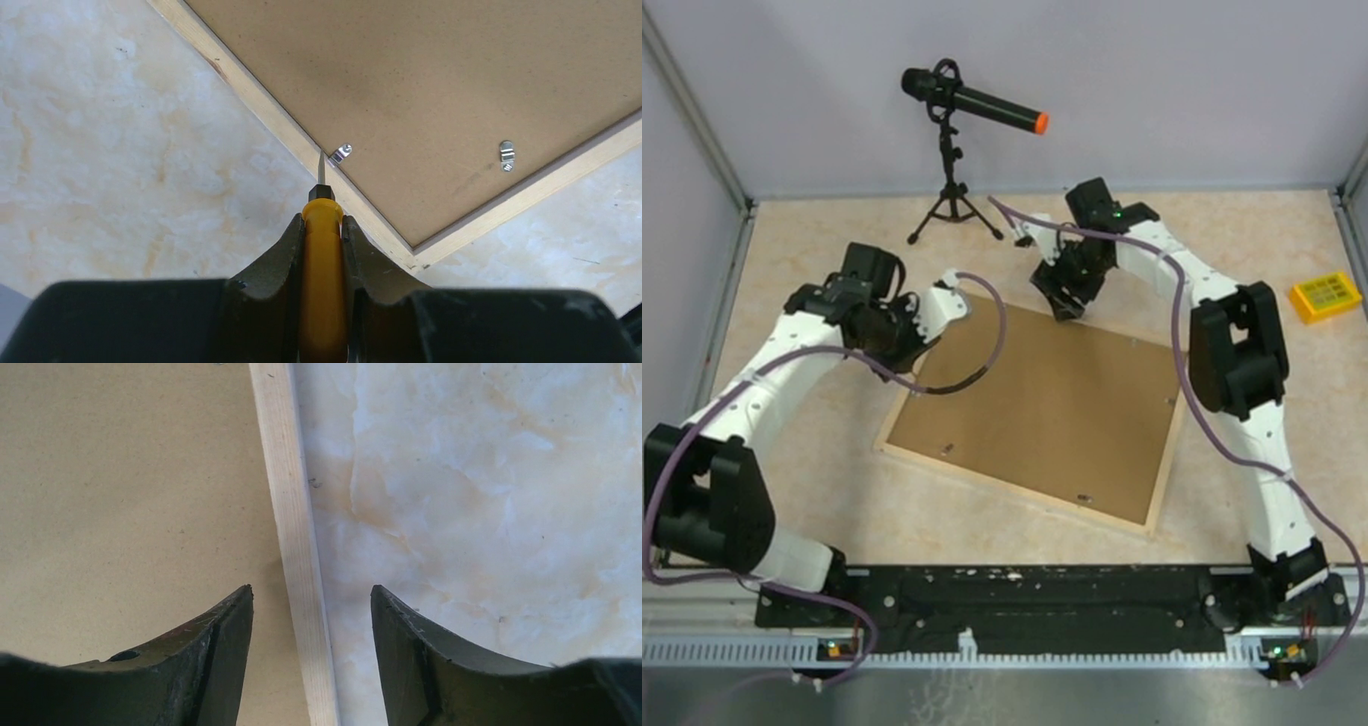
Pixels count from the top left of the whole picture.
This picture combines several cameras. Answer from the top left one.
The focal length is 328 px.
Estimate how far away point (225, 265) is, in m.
0.311
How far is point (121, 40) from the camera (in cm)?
24.2
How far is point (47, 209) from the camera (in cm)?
32.0
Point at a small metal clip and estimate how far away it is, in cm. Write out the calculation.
Location: (342, 153)
Edges: (331, 163), (350, 144)
Apparent span = √((350 − 331)² + (163 − 144)²) = 27 px
True span ≈ 2.0 cm
Distance = focal length × true span ÷ apparent span = 328 × 2.0 ÷ 27 = 24.3 cm
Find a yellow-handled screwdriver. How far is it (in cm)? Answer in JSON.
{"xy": [322, 264], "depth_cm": 10.4}
